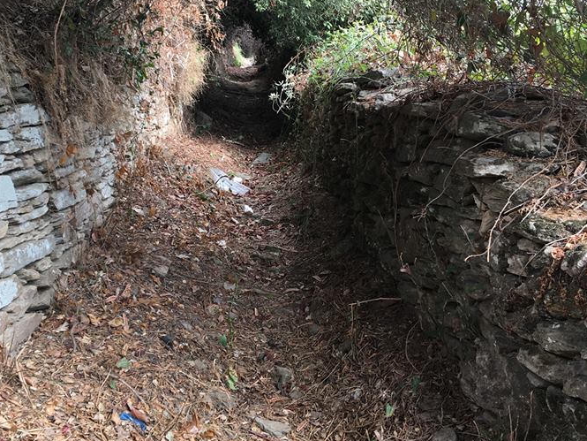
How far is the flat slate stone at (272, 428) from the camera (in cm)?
355.7
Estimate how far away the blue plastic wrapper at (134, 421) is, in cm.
331.2
